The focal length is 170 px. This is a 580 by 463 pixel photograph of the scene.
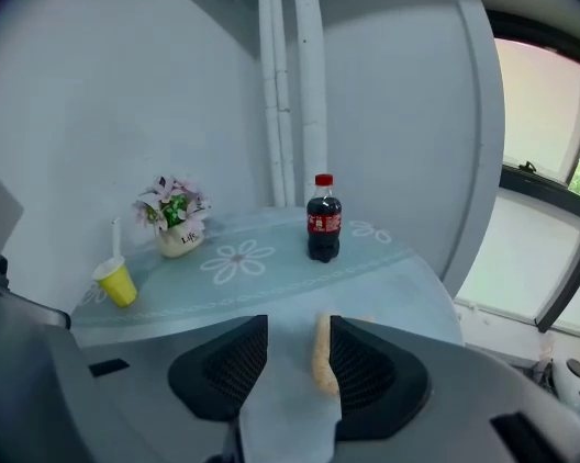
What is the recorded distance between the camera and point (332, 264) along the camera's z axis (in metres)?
0.30

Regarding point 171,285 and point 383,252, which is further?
point 383,252

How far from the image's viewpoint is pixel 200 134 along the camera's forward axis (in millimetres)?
667

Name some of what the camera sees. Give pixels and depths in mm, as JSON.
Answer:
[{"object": "cola bottle", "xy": [322, 219], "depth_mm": 268}, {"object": "yellow sponge", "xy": [322, 357], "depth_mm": 138}]

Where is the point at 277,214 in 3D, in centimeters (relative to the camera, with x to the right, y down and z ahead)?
(-4.4, -6.0, 57.6)

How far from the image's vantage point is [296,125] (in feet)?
1.84

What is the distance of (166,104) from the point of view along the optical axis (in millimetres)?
510

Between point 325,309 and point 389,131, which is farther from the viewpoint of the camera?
point 389,131

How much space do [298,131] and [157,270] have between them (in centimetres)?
61.9

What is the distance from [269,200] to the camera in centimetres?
107.0

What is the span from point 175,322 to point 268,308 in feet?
0.48

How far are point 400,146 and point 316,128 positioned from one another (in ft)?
1.04

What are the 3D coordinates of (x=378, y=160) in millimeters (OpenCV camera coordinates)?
(341, -278, 571)

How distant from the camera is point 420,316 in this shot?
0.17 m

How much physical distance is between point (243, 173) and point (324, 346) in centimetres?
93.2

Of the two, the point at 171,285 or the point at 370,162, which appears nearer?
the point at 171,285

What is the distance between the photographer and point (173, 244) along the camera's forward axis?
13.97 inches

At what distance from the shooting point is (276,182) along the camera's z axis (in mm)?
703
